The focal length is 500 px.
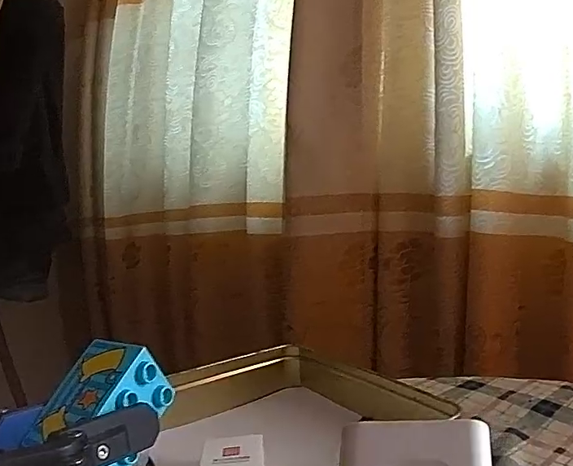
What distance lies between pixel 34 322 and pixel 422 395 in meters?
1.660

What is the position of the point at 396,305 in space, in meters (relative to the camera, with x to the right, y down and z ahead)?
(0.188, 0.122, 0.831)

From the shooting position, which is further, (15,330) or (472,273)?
(15,330)

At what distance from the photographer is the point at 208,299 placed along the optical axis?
115.9 cm

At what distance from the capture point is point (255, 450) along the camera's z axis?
290 mm

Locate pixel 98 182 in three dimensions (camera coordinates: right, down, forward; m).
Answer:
(-0.599, -0.184, 1.518)

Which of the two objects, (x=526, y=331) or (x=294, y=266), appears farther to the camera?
(x=294, y=266)

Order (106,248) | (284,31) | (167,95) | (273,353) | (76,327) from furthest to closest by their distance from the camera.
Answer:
(76,327), (106,248), (167,95), (284,31), (273,353)

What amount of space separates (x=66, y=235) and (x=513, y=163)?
1.116 metres

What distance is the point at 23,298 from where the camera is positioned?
1.273 metres

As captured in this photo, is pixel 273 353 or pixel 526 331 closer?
pixel 273 353

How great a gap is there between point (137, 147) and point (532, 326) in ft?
3.740

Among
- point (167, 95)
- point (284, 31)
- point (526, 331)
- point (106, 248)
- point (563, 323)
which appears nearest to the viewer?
point (563, 323)

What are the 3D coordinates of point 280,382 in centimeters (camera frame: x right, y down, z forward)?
(-0.7, 13.2, 43.4)

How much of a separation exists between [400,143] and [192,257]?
1.918 feet

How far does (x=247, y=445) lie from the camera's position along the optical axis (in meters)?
0.298

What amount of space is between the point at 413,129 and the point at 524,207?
23.3cm

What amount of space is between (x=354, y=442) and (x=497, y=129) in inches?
26.52

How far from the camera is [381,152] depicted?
2.771ft

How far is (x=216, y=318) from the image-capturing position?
1.147 metres

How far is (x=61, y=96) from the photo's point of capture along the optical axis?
134.6 centimetres

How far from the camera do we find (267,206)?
1.007 metres

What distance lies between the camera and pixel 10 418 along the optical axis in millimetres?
182
